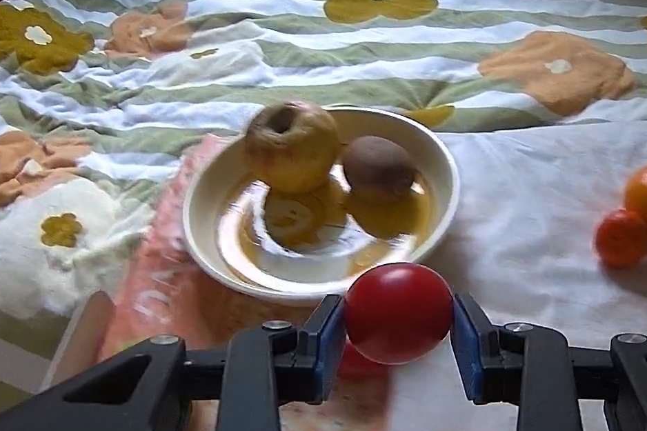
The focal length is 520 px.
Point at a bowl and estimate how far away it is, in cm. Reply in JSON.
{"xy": [216, 188], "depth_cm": 38.5}
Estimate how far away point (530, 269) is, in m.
0.334
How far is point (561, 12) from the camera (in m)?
1.091
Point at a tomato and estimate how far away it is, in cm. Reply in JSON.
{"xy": [400, 303], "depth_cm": 13.6}
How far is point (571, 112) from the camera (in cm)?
82.0
